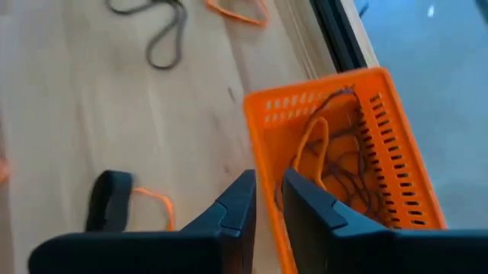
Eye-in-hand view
Current distance from fingertips to the orange basket at <280, 107>?
(A) 36 mm
(B) 59 mm
(C) 98 mm
Answer:
(C) 98 mm
